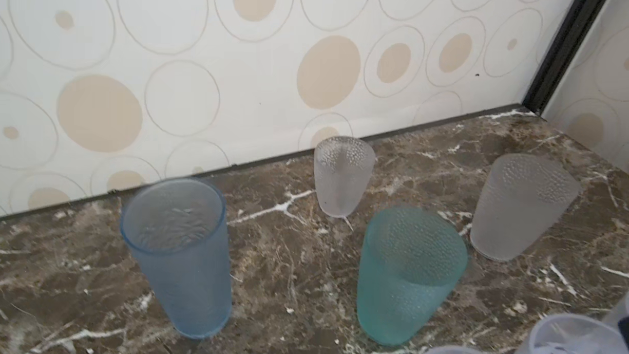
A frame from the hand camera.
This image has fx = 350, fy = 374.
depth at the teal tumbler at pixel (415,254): 10.9 inches
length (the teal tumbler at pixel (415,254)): 4.7 inches
